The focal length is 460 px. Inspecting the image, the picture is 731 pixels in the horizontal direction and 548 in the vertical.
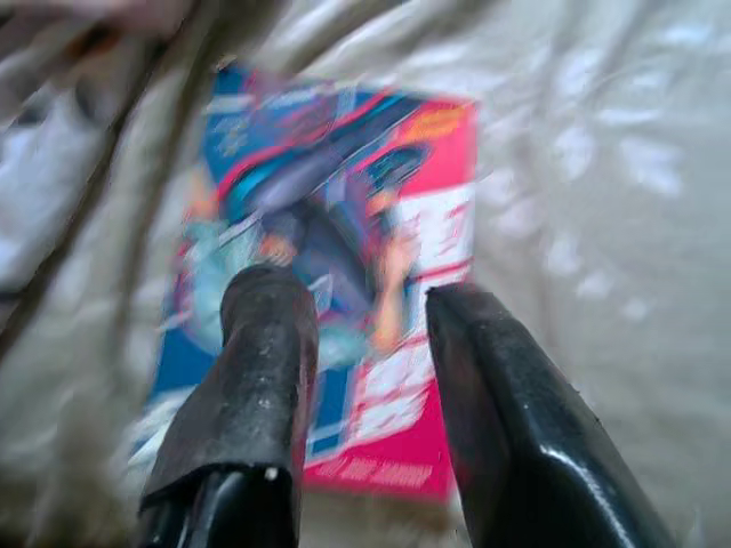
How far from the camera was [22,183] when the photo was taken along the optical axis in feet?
0.767

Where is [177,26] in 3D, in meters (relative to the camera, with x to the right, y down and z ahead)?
(-0.103, -0.137, 0.257)

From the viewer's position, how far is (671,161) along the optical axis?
26.7 cm

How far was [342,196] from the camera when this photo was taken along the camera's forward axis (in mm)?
252

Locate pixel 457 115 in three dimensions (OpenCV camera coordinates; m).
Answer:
(0.056, -0.090, 0.268)

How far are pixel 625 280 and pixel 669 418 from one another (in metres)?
0.074

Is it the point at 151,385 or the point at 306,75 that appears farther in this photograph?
the point at 306,75

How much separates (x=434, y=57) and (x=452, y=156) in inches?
2.84

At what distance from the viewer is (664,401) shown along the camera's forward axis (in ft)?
0.768

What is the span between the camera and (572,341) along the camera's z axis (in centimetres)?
24.2

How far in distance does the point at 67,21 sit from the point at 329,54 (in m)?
0.138

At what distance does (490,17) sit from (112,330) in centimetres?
29.2

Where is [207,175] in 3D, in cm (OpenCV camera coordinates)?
(-8.5, -5.2, 25.2)

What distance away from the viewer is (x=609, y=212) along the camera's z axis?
26.0 centimetres

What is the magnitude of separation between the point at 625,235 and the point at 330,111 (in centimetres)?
18.2

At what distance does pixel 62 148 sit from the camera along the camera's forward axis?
238mm

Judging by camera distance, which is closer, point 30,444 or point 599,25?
point 30,444

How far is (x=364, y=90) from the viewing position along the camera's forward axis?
269mm

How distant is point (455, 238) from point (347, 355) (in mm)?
87

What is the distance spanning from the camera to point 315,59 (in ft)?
0.919

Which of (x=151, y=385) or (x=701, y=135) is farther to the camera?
(x=701, y=135)
